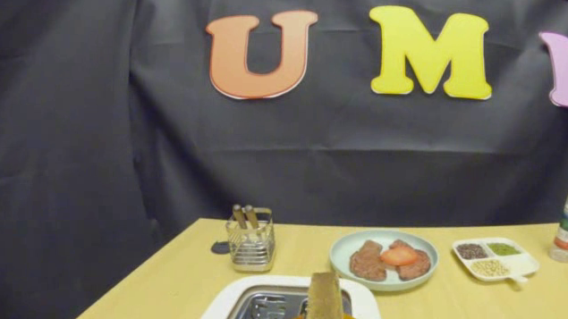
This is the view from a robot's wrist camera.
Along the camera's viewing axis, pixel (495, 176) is sixty-seven centimetres out.
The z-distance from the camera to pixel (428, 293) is thirty-seven centimetres.
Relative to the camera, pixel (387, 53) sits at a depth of seventy centimetres.
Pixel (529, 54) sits fifty-nine centimetres from the camera.
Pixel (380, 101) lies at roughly seventy-three centimetres from the camera.
